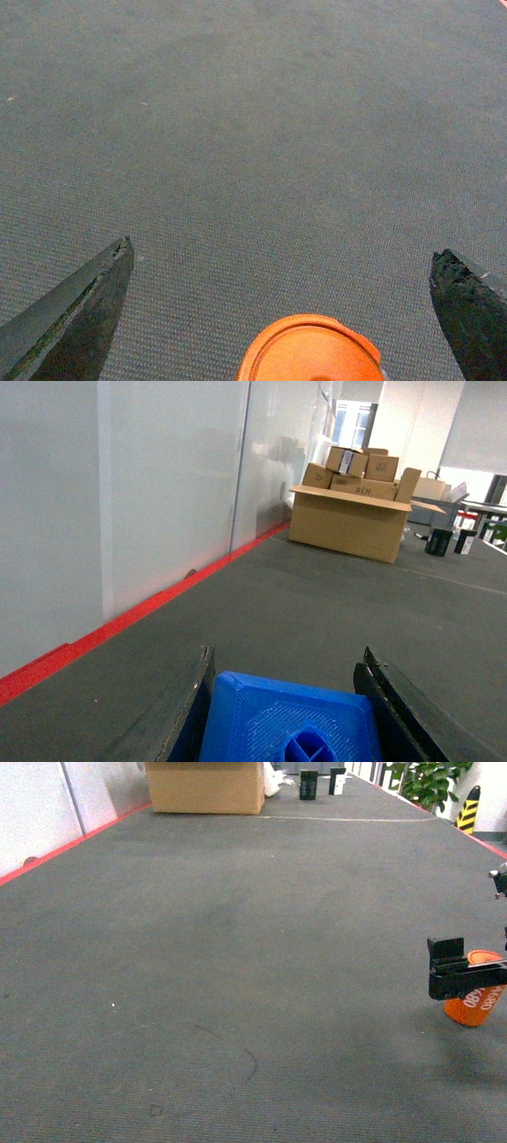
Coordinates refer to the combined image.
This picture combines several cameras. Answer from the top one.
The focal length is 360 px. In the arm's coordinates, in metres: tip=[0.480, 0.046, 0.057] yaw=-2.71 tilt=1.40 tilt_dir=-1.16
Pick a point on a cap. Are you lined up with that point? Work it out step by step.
Cap: pixel (312, 350)
Going straight down, the gripper lands at: (229, 375)
Gap right in the image ≈ 0.014 m
Gap up in the image ≈ -0.021 m, ignoring height (the point only appears above the landing spot because of the viewpoint)
Image right, in the arm's axes = (cos(yaw), sin(yaw)) = (cos(-2.71), sin(-2.71)) = (-0.908, -0.418)
Image up, in the arm's axes = (-sin(yaw), cos(yaw)) = (0.418, -0.908)
Move = gap right × image right + gap up × image up = 0.014 × (-0.908, -0.418) + (-0.021) × (0.418, -0.908) = (-0.021, 0.013) m
New position = tip + move = (0.480, 0.046) + (-0.021, 0.013) = (0.459, 0.059) m
Length of the move = √((-0.021)² + 0.013²) = 0.025 m
Lined up (within 0.02 m)? 0.025 ≥ 0.02, so no
